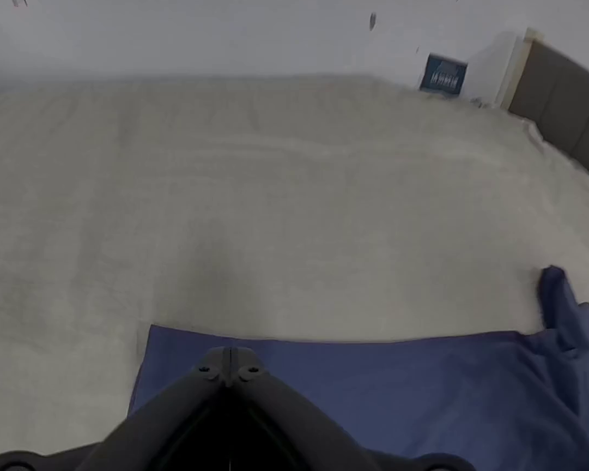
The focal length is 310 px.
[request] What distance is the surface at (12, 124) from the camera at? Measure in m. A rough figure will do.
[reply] Roughly 0.41 m
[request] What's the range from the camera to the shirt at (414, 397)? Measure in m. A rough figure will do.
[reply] Roughly 0.24 m
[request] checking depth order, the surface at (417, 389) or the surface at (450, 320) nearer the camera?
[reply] The surface at (417, 389)
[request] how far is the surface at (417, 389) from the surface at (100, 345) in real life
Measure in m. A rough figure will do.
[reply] Roughly 0.27 m
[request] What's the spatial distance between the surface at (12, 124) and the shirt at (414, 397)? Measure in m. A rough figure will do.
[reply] Roughly 0.77 m
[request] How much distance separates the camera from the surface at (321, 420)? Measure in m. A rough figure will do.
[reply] Roughly 0.07 m
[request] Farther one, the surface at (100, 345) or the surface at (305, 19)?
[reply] The surface at (305, 19)
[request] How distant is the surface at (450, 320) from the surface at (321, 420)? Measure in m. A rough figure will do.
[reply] Roughly 0.28 m
